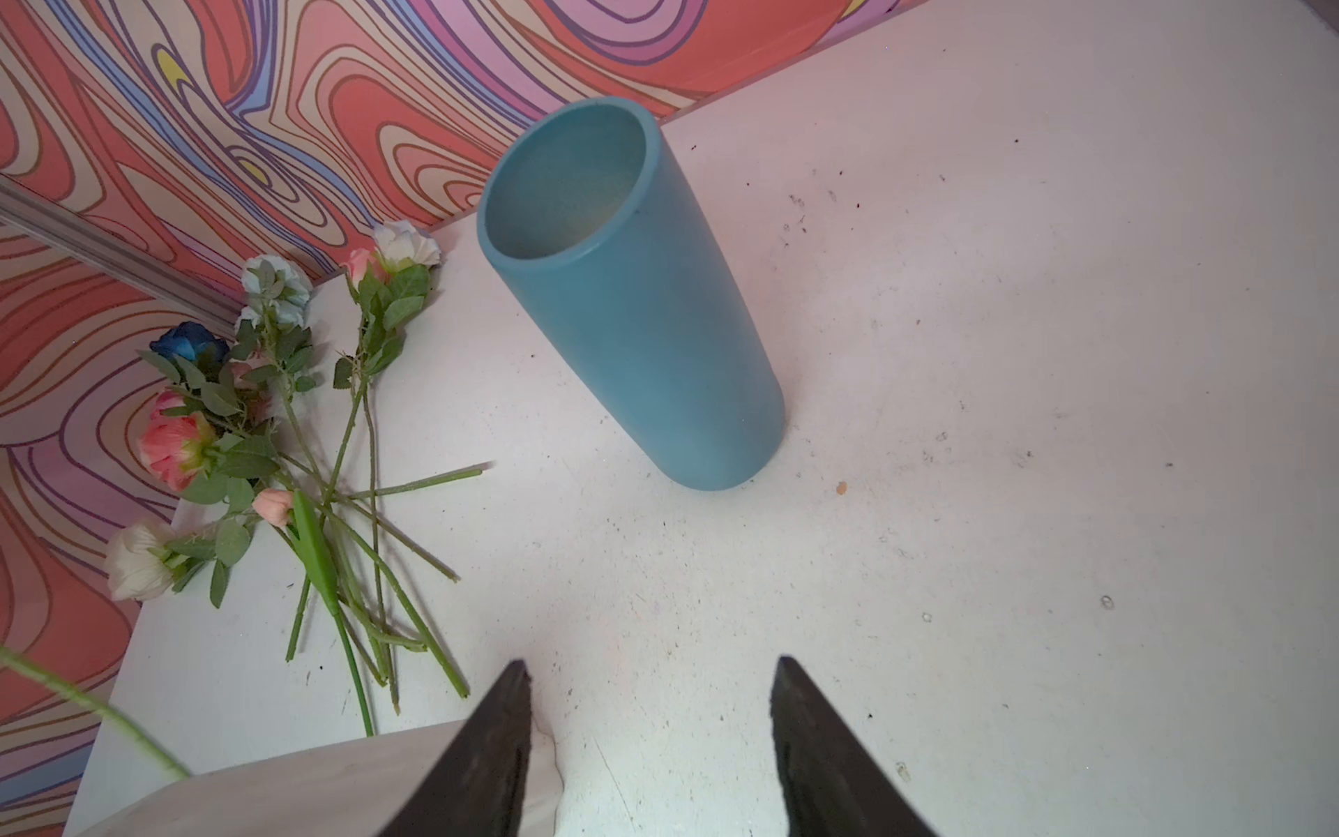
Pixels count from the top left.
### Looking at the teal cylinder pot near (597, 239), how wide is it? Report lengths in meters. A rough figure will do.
about 0.07 m

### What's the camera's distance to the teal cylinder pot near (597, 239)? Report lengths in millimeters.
about 145 mm

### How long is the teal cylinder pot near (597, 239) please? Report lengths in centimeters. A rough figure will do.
about 22 cm

